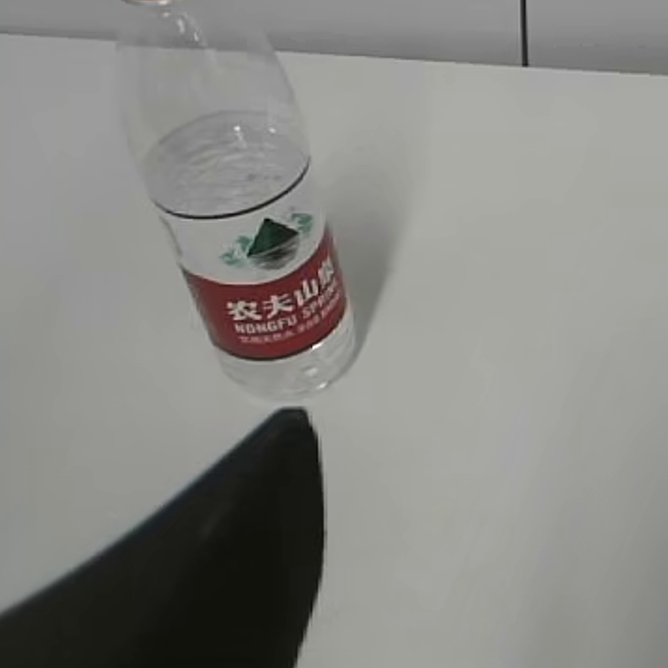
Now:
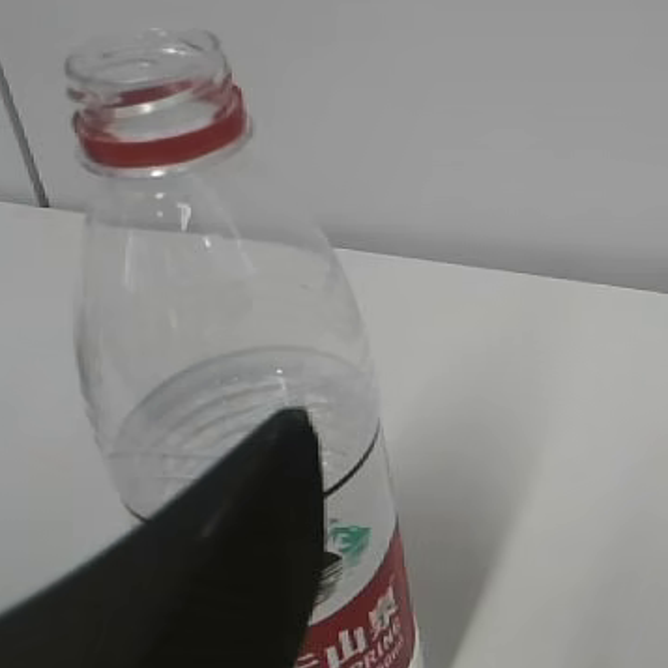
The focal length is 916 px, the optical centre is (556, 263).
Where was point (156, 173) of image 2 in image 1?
[162, 2]
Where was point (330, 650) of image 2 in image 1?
[297, 292]
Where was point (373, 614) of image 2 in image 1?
[320, 272]
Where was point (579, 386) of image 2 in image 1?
[441, 140]
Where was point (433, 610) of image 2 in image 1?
[351, 293]
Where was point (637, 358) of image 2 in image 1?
[484, 117]
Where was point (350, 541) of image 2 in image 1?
[302, 223]
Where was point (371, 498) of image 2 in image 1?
[308, 202]
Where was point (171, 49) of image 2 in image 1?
out of view
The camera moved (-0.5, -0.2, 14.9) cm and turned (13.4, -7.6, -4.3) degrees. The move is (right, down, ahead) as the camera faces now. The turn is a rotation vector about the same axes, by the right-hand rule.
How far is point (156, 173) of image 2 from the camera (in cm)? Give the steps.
In image 1: (162, 2)
Lens distortion: small
Corrected for the turn = (162, 2) rotated by (-13.4, 7.6, 4.3) degrees = (323, 208)
Disparity in x = 323 - 156 = 167 px
Pixels from centre = 323 - 556 = -233 px
Depth = (focal length · move right - pixels from centre · move ahead) / disparity = (916 · (-0.5) - (-233) · 14.9) / 167 = (-458 - (-3471.7)) / 167 = 3013.7 / 167 = 18.0 cm
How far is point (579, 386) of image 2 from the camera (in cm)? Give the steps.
In image 1: (441, 140)
Lens distortion: small
Corrected for the turn = (441, 140) rotated by (-13.4, 7.6, 4.3) degrees = (565, 352)
Disparity in y = 352 - 386 = -34 px
Pixels from centre = 352 - 263 = 89 px
Depth = (focal length · move down - pixels from centre · move ahead) / disparity = (916 · (-0.2) - 89 · 14.9) / (-34) = (-183.2 - 1326.1) / (-34) = -1509.3 / (-34) = 44.4 cm
